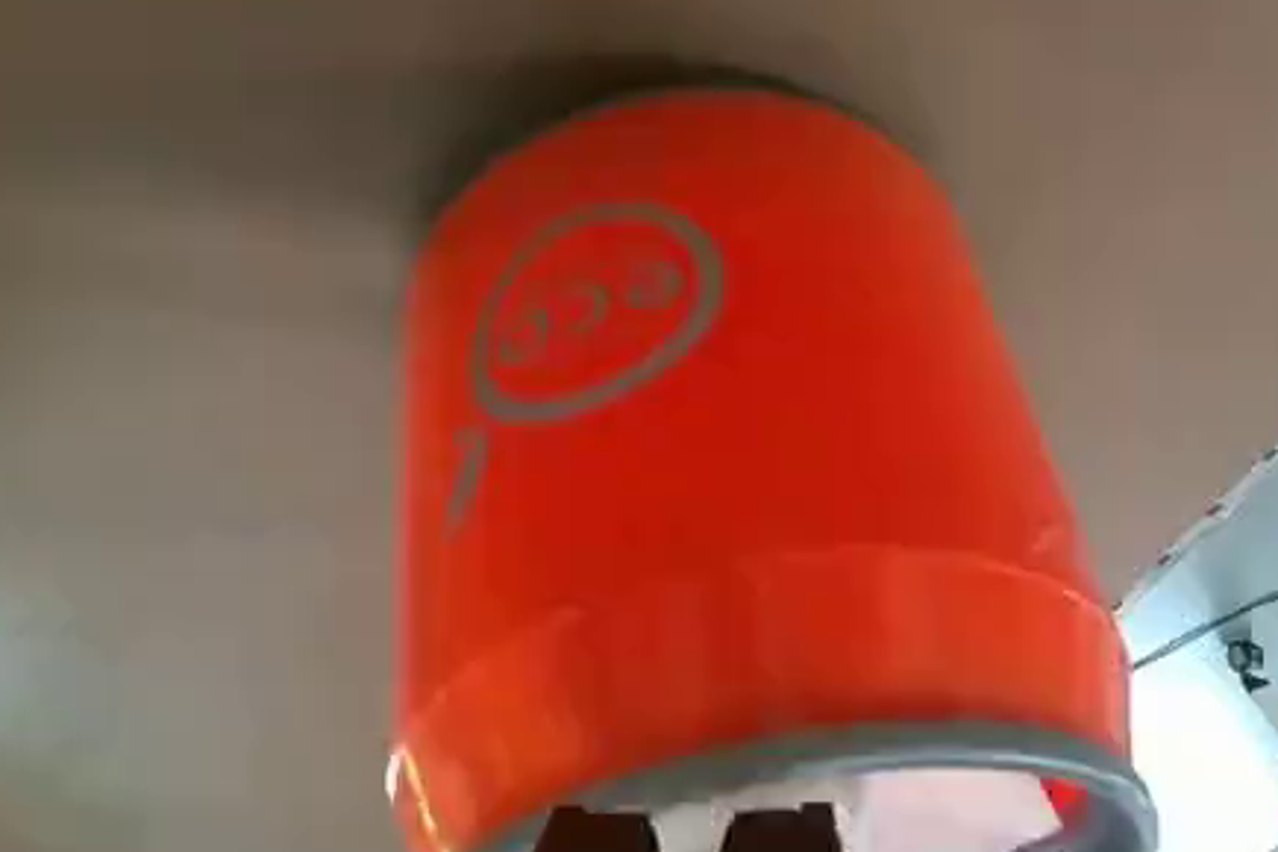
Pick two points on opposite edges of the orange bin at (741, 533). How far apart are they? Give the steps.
Actual size ≈ 15.1 cm
Edge pixels: (405, 515), (1053, 475)
Size in the image = √((1053 - 405)² + (515 - 475)²) = 649 px
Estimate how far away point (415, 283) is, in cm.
32.4
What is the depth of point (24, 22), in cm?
27.3
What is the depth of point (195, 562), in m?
0.431
